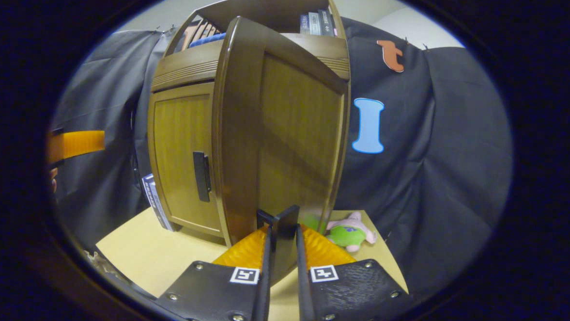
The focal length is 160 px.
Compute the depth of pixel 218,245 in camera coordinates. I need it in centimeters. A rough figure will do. Maybe 51 cm.
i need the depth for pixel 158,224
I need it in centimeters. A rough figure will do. Estimated at 51 cm.
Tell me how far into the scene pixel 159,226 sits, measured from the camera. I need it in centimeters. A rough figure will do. Around 49 cm.
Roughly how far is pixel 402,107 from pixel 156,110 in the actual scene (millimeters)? My estimate is 1061 mm.
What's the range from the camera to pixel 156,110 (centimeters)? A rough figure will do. Roughly 31 cm.
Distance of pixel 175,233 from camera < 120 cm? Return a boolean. true
